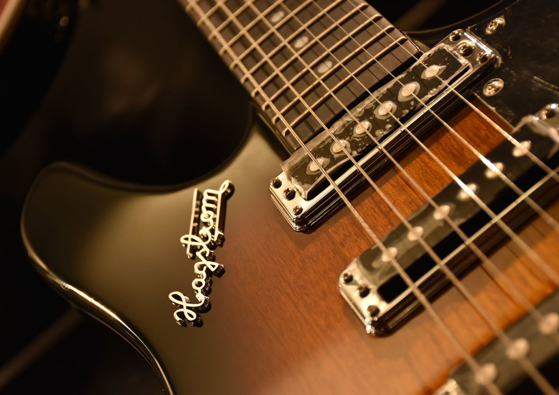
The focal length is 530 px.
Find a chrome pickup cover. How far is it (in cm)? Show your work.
Location: (381, 124)
Edge pixels: (280, 209), (481, 43)
Size in pixels = sqrt((481 - 280)^2 + (209 - 43)^2) = 261 px
Physical size ≈ 8.5 cm
Depth = focal length * physical size / size in pixels = 530 * 8.5 / 261 = 17.3 cm
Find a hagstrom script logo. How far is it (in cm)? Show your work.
Location: (202, 250)
Edge pixels: (185, 325), (226, 180)
Size in pixels = sqrt((226 - 185)^2 + (325 - 180)^2) = 151 px
Physical size ≈ 5.3 cm
Depth = focal length * physical size / size in pixels = 530 * 5.3 / 151 = 18.6 cm
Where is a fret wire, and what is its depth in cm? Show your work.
Location: (332, 89)
Edge pixels: (274, 122), (405, 37)
Size in pixels = sqrt((405 - 274)^2 + (122 - 37)^2) = 156 px
Physical size ≈ 5.5 cm
Depth = focal length * physical size / size in pixels = 530 * 5.5 / 156 = 18.7 cm
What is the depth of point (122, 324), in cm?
18.3
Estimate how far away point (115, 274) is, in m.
0.19
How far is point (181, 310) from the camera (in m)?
0.18
